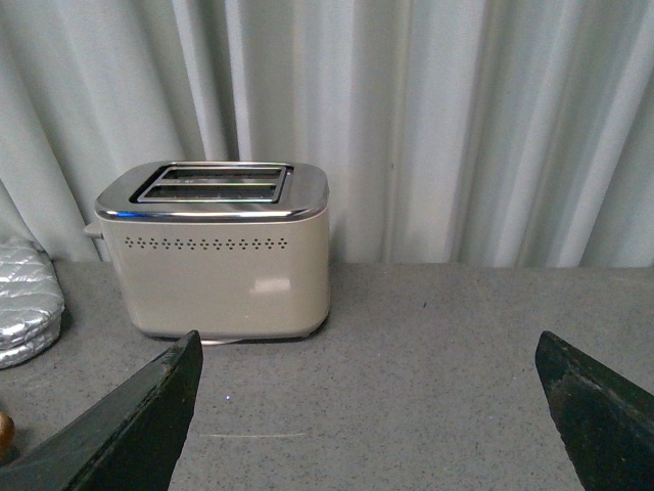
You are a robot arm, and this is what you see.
Would the gripper still be short of the toaster after advancing 20 centimeters in the direction it points? Return a boolean. True
does the tool need to go right to center on the toaster
Return a boolean. False
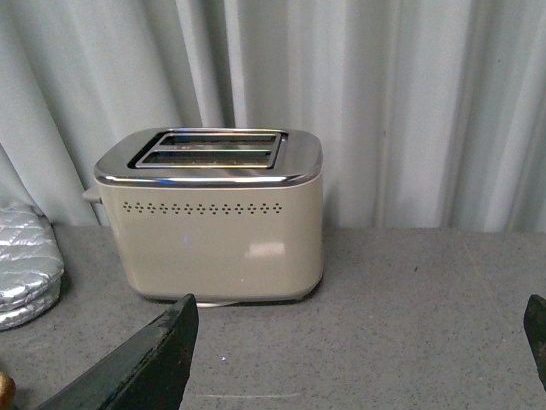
Would the gripper still be short of the toaster after advancing 14 centimeters in the direction it points? Return a boolean. True
does the tool need to go right to center on the toaster
Return a boolean. False
